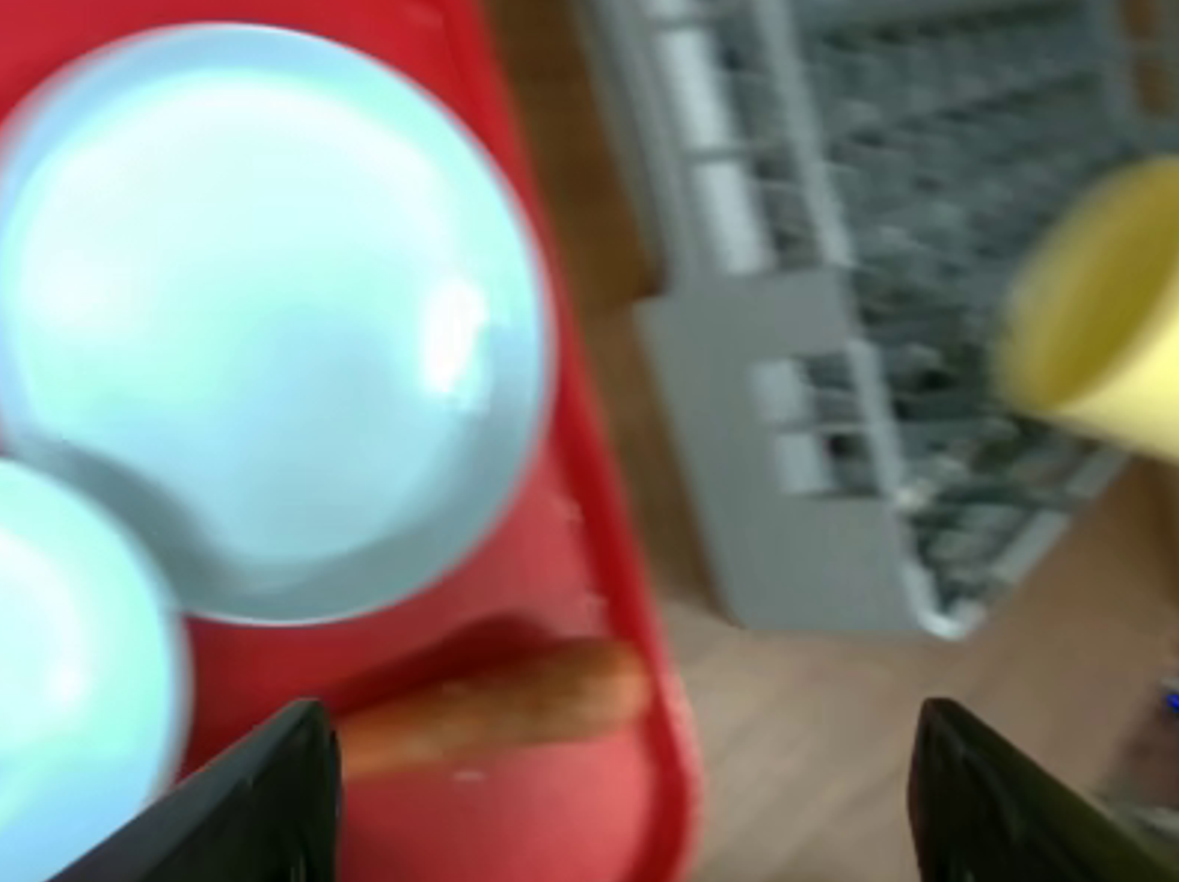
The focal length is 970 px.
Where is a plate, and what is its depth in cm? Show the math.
Location: (253, 348)
Endpoints: (21, 111), (499, 511)
Apparent size = sqrt((499 - 21)^2 + (511 - 111)^2) = 623 px
Actual size ≈ 18.5 cm
Distance from the camera = focal length * actual size / apparent size = 970 * 18.5 / 623 = 28.8 cm
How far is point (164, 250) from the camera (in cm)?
28.8
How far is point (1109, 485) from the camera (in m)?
0.76
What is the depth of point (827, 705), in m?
0.50
